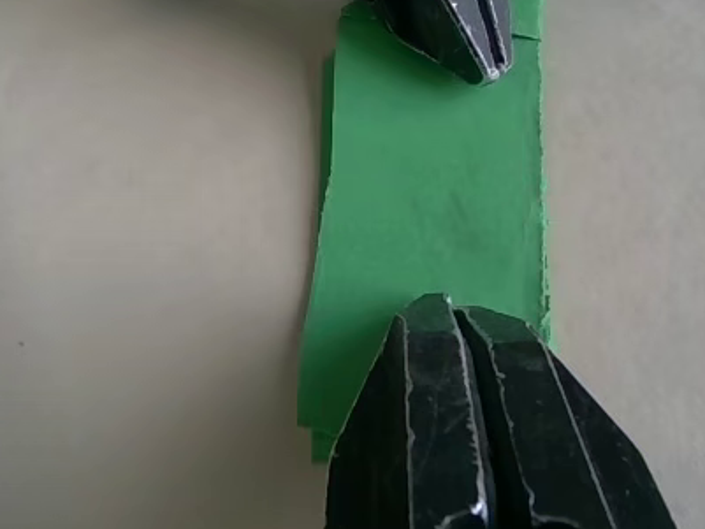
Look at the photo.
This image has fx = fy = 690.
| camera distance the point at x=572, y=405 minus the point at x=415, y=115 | -4.9 cm |
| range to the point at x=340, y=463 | 6.8 cm |
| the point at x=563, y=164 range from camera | 11.7 cm |
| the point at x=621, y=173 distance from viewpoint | 11.5 cm |
